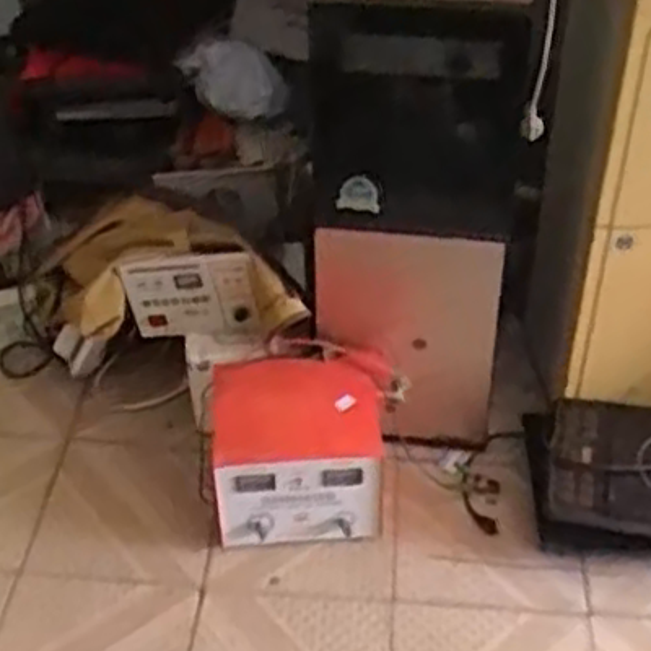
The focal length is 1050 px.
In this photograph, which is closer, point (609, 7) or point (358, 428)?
point (358, 428)

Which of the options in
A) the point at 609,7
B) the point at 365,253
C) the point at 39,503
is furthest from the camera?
the point at 609,7

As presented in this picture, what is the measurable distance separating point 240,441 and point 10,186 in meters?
0.552

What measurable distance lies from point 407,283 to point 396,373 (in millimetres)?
171

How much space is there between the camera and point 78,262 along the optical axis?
5.097 feet

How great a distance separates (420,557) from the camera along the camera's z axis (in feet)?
5.168

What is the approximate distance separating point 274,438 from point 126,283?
32.0 centimetres

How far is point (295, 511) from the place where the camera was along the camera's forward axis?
1.540 m

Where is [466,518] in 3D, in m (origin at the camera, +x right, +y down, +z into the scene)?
(0.219, 0.301, 1.640)

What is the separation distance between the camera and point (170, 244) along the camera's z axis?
59.40 inches

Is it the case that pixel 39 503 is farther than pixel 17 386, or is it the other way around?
pixel 17 386

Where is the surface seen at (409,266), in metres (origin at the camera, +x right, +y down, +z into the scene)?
(0.118, -0.084, 1.486)

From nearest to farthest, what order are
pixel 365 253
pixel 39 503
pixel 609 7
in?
1. pixel 365 253
2. pixel 39 503
3. pixel 609 7

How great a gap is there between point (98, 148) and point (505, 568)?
2.973 feet

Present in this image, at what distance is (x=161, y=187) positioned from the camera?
165.5 cm

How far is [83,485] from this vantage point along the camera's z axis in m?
1.700

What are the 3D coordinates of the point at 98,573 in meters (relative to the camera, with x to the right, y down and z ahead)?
(-0.344, 0.376, 1.578)

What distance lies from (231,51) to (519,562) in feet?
2.962

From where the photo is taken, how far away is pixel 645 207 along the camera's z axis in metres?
1.495

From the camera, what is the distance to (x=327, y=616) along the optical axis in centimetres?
152.6

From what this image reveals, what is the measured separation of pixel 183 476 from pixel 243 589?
0.705 feet

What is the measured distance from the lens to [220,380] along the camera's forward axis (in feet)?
5.230

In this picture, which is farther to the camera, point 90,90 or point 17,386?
point 17,386
